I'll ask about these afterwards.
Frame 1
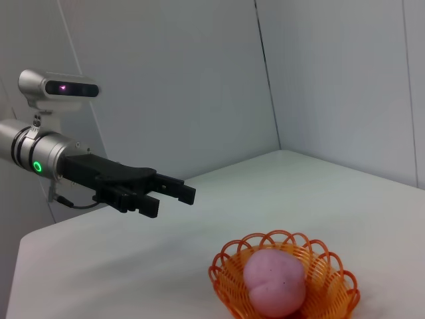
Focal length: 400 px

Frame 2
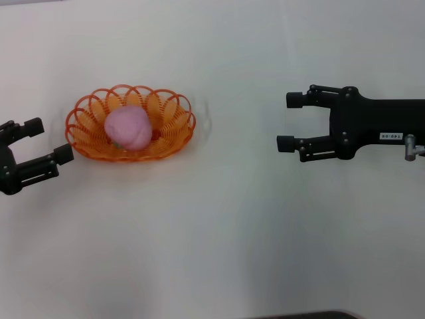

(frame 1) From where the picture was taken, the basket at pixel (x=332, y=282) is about 0.394 m away.
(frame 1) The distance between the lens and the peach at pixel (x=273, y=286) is 0.374 m.
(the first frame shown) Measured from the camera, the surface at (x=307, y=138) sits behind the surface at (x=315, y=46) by 0.113 m.
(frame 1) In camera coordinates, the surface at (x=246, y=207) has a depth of 0.676 m.
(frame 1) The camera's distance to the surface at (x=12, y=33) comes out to 1.044 m.
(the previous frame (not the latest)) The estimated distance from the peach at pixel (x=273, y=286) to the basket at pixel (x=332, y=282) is 0.063 m.
